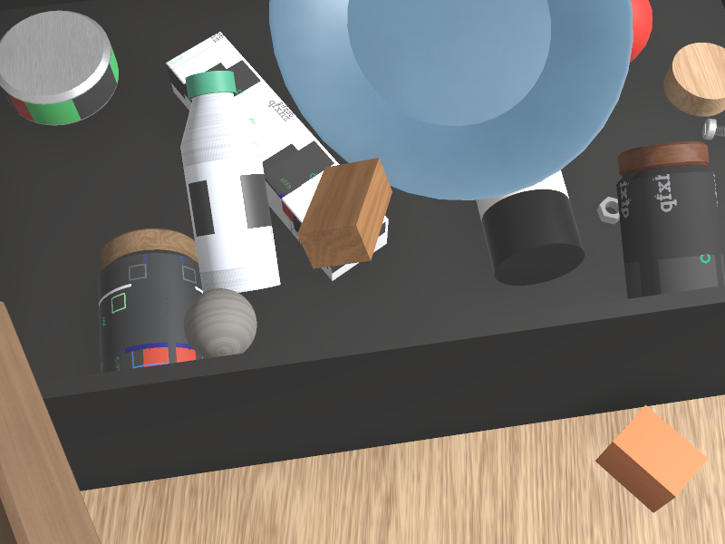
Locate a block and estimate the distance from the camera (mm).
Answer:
(345, 214), 508 mm

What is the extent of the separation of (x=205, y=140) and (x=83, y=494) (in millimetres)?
231

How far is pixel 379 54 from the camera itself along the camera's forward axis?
0.576 metres

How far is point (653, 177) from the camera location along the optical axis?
23.12 inches

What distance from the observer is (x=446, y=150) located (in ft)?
1.872

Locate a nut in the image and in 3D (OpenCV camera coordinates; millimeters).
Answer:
[605, 214], at (171, -40, 659)

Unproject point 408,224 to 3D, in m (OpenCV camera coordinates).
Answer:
(0.032, -0.034, 0.664)

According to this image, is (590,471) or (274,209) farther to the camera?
(274,209)

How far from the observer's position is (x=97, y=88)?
68.2 centimetres

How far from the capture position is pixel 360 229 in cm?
50.1

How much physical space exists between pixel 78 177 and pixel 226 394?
28.4cm

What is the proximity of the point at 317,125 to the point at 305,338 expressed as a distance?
0.150m

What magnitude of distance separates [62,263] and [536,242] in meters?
0.322

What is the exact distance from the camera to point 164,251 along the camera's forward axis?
1.913 feet

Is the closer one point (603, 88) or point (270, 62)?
point (603, 88)

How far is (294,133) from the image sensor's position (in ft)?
2.142

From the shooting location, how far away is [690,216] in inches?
22.93

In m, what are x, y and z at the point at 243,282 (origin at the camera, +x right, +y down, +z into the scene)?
(-0.072, 0.006, 0.568)

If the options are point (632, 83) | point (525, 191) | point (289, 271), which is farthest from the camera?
point (632, 83)
